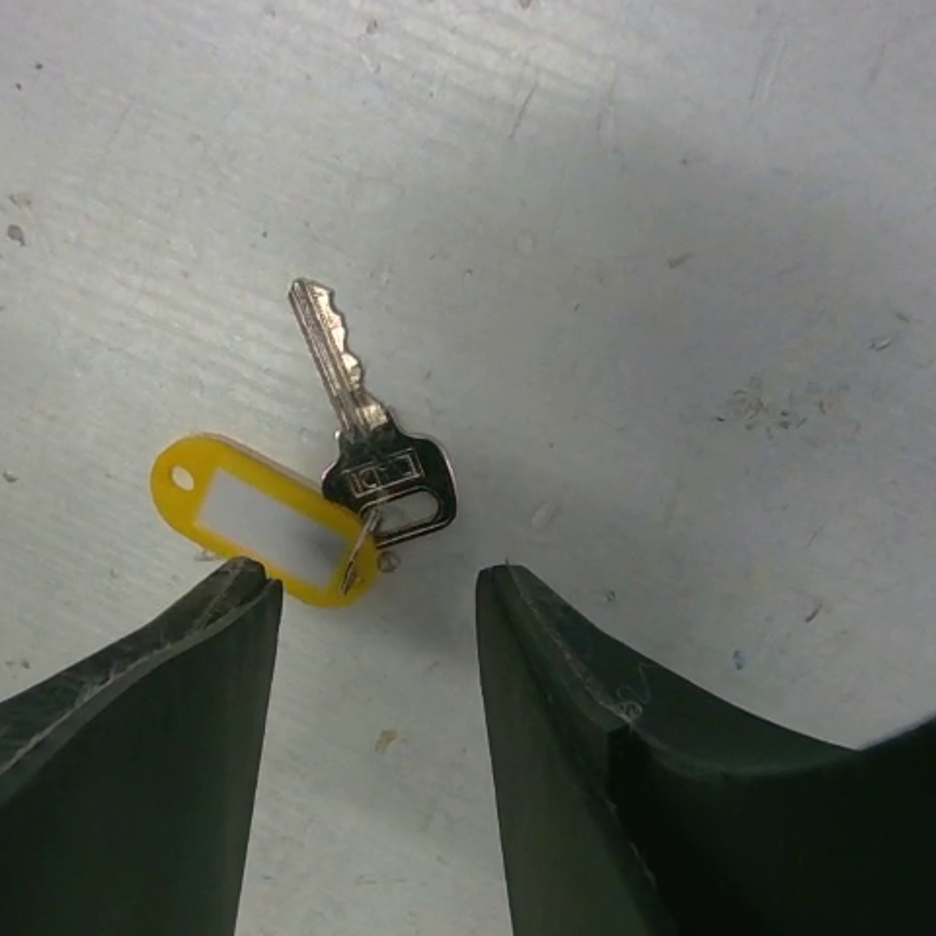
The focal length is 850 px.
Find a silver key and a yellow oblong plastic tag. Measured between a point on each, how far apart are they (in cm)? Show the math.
Silver key: pixel (392, 467), depth ≈ 16.2 cm
Yellow oblong plastic tag: pixel (233, 498), depth ≈ 17.0 cm
Difference in the image plane ≈ 3.3 cm
Depth difference = 17.0 − 16.2 = 0.8 cm
Total distance = √(difference in the image plane² + depth difference²) = √(3.3² + 0.8²) = 3.4 cm
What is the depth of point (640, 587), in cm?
16.3
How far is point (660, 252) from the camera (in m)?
0.14
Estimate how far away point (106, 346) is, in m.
0.16
